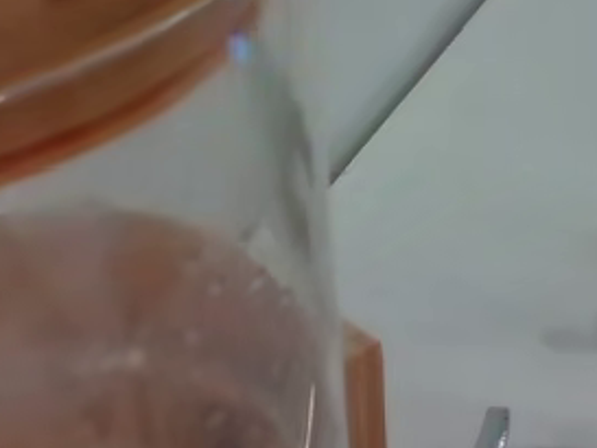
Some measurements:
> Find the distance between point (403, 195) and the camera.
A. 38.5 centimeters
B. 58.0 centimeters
B
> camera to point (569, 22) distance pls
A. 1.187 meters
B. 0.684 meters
B
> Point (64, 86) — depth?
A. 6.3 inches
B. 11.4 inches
A
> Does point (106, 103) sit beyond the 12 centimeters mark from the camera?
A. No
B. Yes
B
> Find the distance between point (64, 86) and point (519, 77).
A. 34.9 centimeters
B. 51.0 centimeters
B
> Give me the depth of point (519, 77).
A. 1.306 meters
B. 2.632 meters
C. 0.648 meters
C
